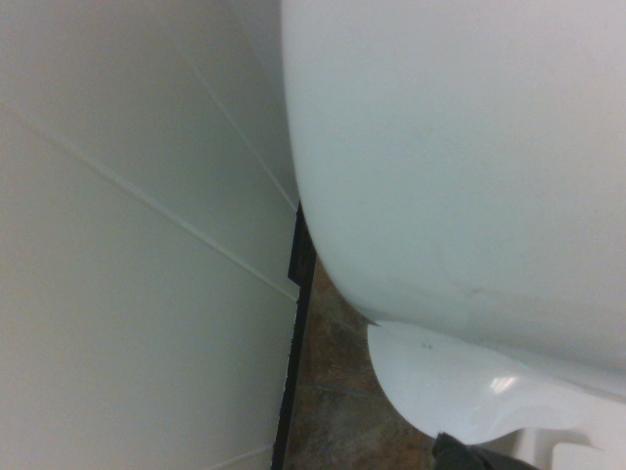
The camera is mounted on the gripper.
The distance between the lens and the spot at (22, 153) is 9.8 inches.
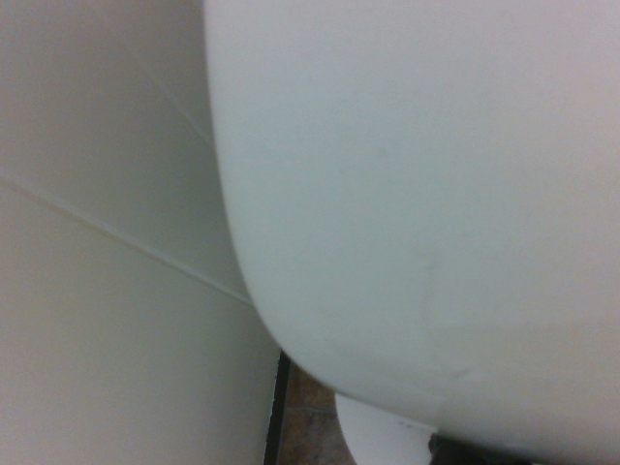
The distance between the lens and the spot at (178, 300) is 16.3 inches.
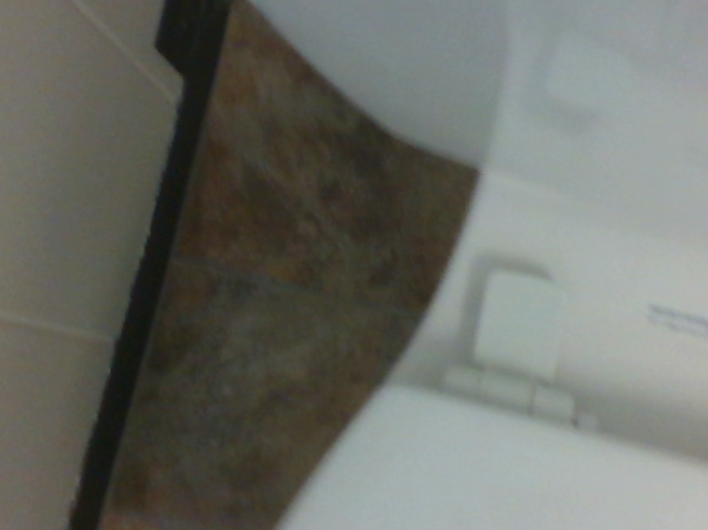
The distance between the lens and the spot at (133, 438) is 34.7 inches.
